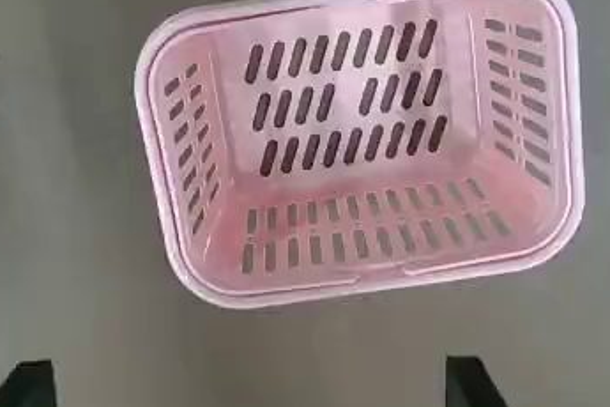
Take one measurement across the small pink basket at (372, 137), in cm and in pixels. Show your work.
Actual span ≈ 27.3 cm
Edges: (151, 168), (578, 107)
Span in pixels = √((578 − 151)² + (168 − 107)²) = 431 px
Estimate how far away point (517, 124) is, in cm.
51.4
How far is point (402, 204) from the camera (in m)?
0.55
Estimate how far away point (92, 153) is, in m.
0.59
